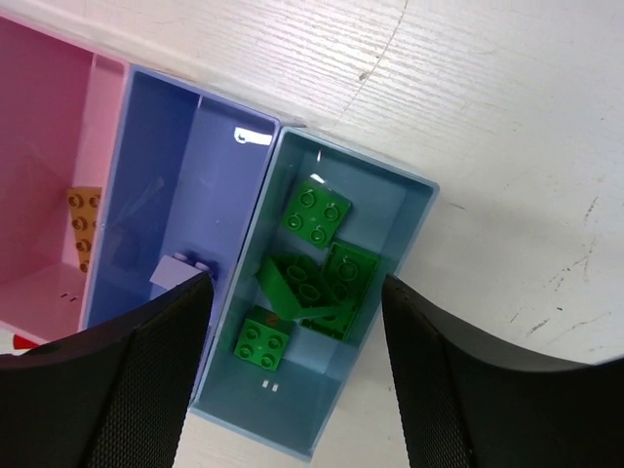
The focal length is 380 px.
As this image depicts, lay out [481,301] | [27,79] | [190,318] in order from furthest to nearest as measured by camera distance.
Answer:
[481,301], [27,79], [190,318]

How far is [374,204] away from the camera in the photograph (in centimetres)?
23.8

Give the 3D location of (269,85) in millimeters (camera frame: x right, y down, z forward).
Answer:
(-26, -95, 233)

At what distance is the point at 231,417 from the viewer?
217 mm

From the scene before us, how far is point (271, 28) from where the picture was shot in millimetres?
224

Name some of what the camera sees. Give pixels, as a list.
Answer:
- light blue bin [406,200]

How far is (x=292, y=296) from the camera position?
210mm

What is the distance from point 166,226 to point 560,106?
0.255 metres

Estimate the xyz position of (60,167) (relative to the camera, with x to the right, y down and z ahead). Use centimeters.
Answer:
(-16.7, -4.8, 25.1)

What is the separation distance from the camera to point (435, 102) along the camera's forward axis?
22.1 cm

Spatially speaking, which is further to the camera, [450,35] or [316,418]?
[316,418]

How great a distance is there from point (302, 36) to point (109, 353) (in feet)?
0.682

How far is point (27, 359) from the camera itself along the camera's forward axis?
66 millimetres

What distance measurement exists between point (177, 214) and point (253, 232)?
101mm

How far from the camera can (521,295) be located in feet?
0.802

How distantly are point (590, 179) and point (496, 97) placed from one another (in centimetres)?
7.3

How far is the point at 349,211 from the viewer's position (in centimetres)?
24.2

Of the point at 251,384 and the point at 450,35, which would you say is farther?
the point at 251,384
